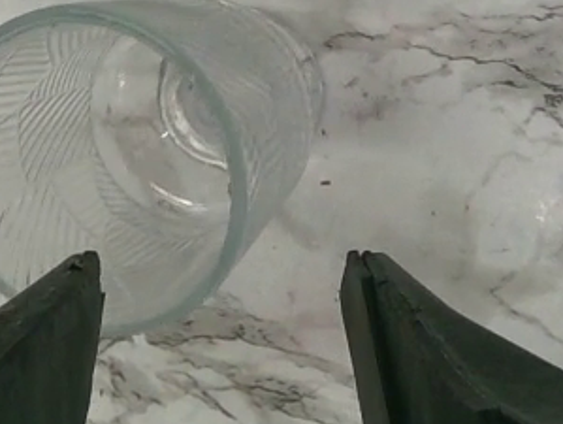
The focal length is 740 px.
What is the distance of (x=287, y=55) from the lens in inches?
9.19

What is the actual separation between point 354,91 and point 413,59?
0.070ft

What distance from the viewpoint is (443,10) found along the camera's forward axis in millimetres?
227

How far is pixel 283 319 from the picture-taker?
0.894 feet

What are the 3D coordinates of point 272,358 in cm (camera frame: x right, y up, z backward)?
(-0.4, -5.5, -27.9)

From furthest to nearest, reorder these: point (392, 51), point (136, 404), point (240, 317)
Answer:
point (136, 404) → point (240, 317) → point (392, 51)

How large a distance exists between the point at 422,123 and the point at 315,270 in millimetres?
64

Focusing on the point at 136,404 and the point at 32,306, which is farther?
the point at 136,404

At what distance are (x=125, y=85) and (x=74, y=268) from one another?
0.135m

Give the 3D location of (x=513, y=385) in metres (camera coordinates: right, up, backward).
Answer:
(0.026, -0.019, -0.084)

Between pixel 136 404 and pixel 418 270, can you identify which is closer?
pixel 418 270

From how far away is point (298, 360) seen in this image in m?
0.277

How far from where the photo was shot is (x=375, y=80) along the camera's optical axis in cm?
23.8

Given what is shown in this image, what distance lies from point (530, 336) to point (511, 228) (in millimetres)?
39

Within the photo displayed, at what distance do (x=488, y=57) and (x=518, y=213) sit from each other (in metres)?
0.052

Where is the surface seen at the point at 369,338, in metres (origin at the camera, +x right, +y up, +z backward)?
(0.015, -0.021, -0.126)

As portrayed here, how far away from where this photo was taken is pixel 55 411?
0.383 ft

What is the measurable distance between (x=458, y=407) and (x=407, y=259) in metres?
0.181

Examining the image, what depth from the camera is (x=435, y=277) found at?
0.255 meters

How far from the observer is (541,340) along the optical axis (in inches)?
9.97

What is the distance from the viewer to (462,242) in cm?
24.9

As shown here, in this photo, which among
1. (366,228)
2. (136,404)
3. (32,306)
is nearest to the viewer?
(32,306)
